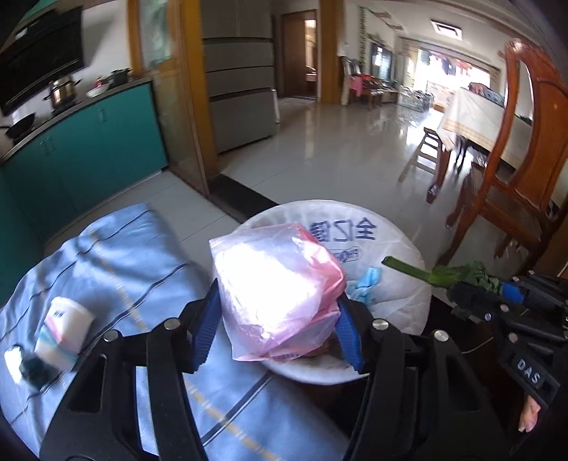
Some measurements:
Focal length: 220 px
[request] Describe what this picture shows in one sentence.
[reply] A black gripper holds a translucent pinkish plastic bundle over a white-lined bin in a home, while another gripper at the right holds something green and leafy.
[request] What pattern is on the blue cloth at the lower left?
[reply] Dark stripes and pale printed marks
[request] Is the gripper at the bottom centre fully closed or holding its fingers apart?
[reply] Its fingers are apart, with a bundle between them.
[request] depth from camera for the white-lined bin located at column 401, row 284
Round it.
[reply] 0.3 meters
